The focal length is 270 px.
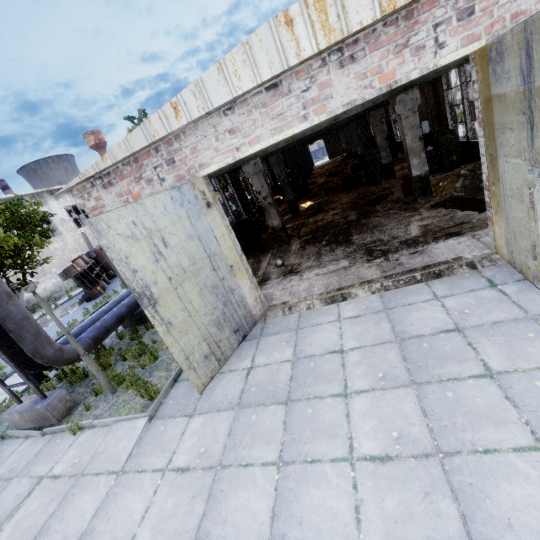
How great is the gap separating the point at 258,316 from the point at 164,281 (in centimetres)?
287

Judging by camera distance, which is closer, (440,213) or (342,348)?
(342,348)

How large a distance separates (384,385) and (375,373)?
28cm

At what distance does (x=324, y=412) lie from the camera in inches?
165

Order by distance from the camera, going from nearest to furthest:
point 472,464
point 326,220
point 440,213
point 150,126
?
point 472,464, point 150,126, point 440,213, point 326,220

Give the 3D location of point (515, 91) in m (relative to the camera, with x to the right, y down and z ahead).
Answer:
(3.43, -2.50, 3.78)

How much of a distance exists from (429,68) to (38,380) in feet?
43.1

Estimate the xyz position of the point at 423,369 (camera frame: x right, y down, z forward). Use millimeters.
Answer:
(2382, 1533, 4176)

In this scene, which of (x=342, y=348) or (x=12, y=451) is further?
(x=12, y=451)

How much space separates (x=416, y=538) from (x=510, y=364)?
8.39 ft

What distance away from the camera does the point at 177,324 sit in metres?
5.25

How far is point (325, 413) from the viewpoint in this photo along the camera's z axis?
415 cm

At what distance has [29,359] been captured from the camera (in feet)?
24.6

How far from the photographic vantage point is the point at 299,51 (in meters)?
4.76

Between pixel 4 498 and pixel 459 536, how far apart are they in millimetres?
7584

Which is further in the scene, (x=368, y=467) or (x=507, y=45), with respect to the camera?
(x=507, y=45)

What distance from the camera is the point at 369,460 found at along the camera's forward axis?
132 inches

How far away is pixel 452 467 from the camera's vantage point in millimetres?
2967

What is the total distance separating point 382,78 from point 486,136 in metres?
2.16

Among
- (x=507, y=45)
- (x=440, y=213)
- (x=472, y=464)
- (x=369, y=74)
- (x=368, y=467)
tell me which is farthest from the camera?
(x=440, y=213)

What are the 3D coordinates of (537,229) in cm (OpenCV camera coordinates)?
(422, -63, 425)

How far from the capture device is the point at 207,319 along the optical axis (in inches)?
230

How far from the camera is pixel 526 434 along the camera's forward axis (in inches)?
117
